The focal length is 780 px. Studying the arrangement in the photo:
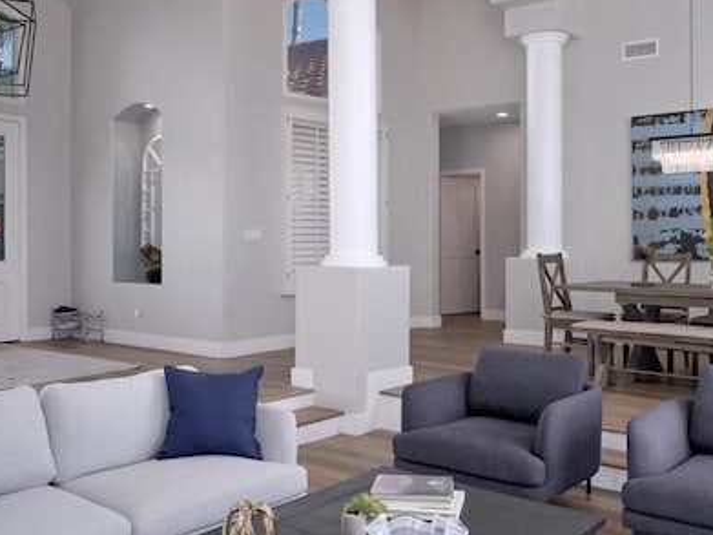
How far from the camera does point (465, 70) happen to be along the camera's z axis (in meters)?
9.23

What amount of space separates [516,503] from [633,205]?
570 cm

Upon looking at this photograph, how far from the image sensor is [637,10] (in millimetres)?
7742

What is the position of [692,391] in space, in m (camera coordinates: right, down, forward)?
(2.46, 0.91, 5.69)

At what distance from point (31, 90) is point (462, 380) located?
6.40m

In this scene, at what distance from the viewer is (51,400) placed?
3.42 m

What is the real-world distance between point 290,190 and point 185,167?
41.3 inches

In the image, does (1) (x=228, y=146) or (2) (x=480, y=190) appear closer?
(1) (x=228, y=146)

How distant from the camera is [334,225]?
5715 millimetres

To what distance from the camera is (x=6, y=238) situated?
8.56 metres

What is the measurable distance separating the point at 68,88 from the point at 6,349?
2.95 m

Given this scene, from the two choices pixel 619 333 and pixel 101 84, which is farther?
pixel 101 84

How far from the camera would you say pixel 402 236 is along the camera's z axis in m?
9.48

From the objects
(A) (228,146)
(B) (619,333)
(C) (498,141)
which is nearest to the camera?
(B) (619,333)

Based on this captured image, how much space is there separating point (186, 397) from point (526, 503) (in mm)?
1621

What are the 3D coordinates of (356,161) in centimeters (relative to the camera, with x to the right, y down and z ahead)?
(0, -76, 561)

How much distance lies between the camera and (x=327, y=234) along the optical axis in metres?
8.37

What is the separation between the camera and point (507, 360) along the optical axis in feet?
14.0

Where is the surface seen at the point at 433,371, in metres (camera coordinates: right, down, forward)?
(0.65, 0.87, 6.60)

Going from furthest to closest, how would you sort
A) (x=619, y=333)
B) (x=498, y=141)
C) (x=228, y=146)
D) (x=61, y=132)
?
1. (x=498, y=141)
2. (x=61, y=132)
3. (x=228, y=146)
4. (x=619, y=333)

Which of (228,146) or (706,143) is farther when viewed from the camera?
(228,146)

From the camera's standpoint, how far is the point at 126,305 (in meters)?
8.30

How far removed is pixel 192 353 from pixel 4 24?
10.8 ft
